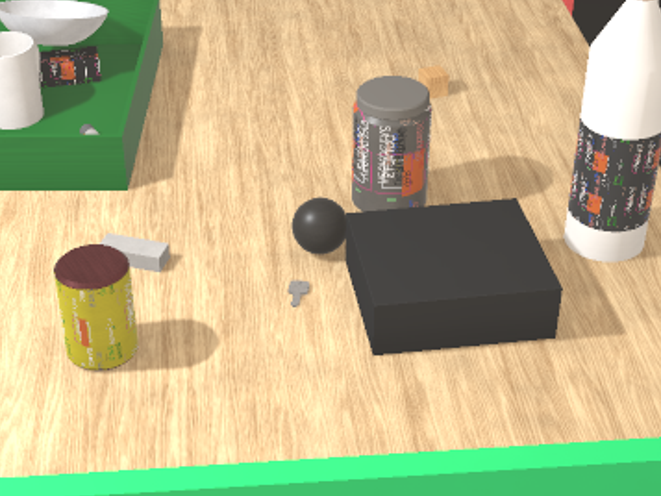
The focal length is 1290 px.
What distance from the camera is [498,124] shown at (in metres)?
1.693

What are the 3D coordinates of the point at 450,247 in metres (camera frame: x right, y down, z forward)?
(0.125, -0.001, 1.353)

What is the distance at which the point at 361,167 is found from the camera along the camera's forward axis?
1483mm

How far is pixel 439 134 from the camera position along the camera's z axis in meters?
1.674

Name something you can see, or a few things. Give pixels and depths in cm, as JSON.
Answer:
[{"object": "can", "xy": [97, 306], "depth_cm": 123.5}, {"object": "box", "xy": [450, 276], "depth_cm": 131.0}, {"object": "bottle", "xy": [621, 128], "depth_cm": 134.9}, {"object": "bowl", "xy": [52, 28], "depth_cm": 169.7}]

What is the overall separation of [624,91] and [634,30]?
61mm

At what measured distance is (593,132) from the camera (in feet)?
4.493

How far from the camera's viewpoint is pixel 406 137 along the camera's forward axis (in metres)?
1.445

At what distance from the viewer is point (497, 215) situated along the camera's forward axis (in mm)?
1401

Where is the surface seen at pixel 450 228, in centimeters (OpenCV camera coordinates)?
(12.7, -2.0, 138.1)

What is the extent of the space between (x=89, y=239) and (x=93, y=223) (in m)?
0.035

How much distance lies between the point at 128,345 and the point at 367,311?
0.245 meters

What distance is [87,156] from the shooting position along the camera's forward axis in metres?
1.536

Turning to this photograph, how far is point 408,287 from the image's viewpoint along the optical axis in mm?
1294
